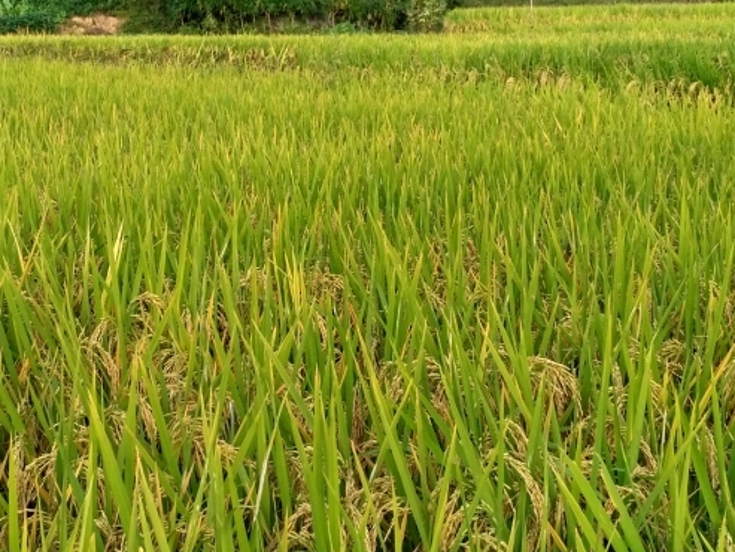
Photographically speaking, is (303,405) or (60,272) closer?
(303,405)

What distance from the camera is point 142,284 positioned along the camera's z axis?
157 cm

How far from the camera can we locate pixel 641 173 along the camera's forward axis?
83.2 inches

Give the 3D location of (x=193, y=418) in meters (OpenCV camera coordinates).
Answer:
(-0.20, 0.16, 1.04)

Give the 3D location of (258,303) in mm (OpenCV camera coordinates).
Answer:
(-167, 40, 1402)

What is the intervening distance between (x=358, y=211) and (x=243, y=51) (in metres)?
5.95

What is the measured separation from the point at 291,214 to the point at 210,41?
23.1 ft

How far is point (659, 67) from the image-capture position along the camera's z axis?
5.27m

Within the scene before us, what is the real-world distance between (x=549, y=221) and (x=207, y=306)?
677 millimetres

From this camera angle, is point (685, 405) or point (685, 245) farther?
point (685, 245)

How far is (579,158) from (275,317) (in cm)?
123

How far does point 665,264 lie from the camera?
153 centimetres

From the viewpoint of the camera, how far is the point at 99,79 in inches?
191

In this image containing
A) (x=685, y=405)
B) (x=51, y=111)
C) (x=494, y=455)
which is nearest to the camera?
(x=494, y=455)

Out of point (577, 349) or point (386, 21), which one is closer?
point (577, 349)

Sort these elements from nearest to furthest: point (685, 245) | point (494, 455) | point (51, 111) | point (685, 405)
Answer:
point (494, 455) < point (685, 405) < point (685, 245) < point (51, 111)

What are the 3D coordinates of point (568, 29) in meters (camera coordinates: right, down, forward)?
(1.97, -2.42, 8.92)

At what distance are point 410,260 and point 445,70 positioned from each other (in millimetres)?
4111

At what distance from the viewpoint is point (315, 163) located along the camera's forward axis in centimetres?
227

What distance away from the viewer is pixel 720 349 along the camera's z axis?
1330 millimetres

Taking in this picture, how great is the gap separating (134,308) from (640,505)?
90cm

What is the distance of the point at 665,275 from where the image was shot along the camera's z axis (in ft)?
4.94

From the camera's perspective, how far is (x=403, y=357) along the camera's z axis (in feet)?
3.80
